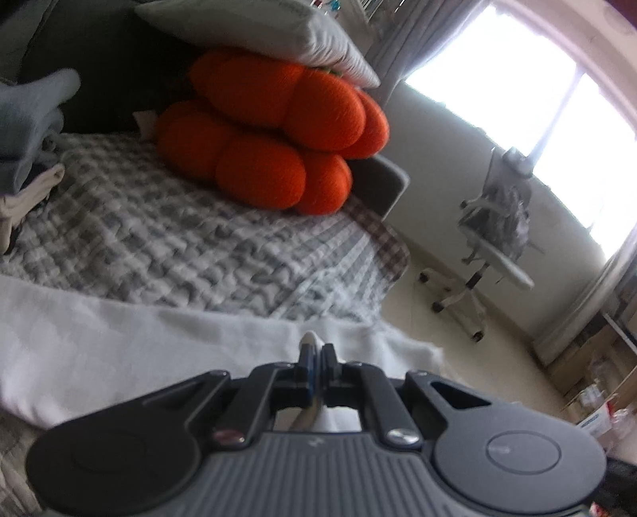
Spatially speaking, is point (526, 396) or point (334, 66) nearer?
point (334, 66)

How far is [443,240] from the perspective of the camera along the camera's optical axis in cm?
205.5

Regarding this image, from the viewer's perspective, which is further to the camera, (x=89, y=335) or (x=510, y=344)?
(x=510, y=344)

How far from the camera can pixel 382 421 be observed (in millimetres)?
69

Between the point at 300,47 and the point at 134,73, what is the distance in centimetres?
31.5

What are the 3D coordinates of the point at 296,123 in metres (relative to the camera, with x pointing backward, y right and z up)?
(-0.375, -0.027, 0.220)

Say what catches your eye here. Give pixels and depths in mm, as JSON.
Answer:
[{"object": "white pillow", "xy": [254, 35], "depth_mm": 290}, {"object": "orange lobed cushion", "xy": [270, 139], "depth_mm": 387}, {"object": "white T-shirt", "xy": [139, 338], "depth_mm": 163}, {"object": "grey-and-white quilted cover", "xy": [179, 247], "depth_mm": 260}]

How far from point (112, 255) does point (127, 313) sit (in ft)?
0.211

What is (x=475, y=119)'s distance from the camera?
1.700 m

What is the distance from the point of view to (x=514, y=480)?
41 millimetres

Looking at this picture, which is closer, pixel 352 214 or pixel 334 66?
pixel 334 66

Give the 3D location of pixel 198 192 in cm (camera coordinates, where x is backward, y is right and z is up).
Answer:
(-36.8, -15.7, 12.0)

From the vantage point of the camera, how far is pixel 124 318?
0.552 feet

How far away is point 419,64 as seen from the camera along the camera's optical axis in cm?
152.2

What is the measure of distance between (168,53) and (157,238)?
428 mm

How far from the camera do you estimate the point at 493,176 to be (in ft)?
4.709

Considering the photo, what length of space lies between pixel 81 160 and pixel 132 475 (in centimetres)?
37.4

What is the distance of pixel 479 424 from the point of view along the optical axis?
62 millimetres
